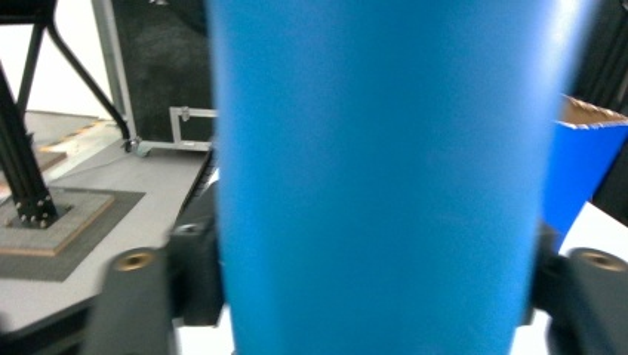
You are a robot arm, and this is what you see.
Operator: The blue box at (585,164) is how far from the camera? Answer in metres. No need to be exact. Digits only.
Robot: 0.27
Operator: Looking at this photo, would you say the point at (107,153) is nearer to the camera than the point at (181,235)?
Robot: no
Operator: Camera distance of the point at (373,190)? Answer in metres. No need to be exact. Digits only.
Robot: 0.04
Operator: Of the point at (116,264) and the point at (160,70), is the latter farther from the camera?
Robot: yes
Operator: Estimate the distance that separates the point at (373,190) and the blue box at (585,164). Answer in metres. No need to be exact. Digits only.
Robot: 0.32
